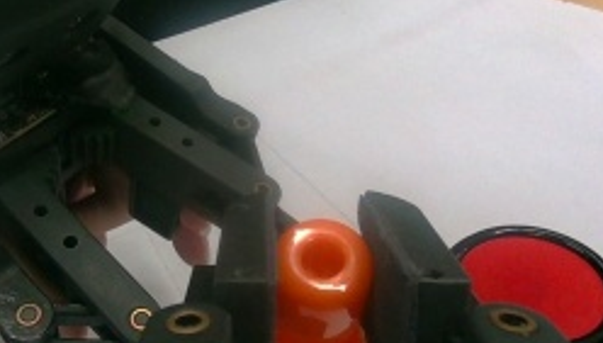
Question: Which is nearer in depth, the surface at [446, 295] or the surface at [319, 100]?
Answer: The surface at [446, 295] is closest.

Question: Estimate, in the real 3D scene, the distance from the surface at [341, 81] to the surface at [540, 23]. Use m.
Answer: Straight line: 0.170 meters.

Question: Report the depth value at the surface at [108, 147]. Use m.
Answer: I'd say 0.138 meters.

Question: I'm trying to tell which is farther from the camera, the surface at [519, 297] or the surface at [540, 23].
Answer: The surface at [540, 23].

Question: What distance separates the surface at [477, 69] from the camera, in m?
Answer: About 0.384 meters.

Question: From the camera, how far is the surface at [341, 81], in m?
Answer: 0.392 meters.

